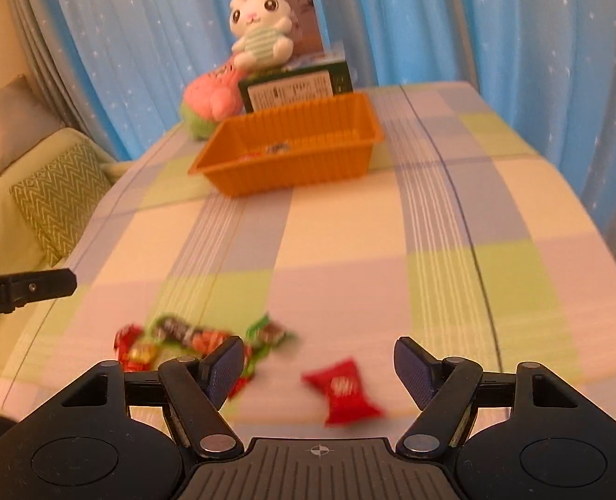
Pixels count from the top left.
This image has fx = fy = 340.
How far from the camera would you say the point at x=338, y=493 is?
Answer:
44 mm
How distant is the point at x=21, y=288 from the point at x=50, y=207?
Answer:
1222 mm
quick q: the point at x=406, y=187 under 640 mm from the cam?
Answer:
yes
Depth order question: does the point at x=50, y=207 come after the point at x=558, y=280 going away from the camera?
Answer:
yes
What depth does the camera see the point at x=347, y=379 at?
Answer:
253 mm
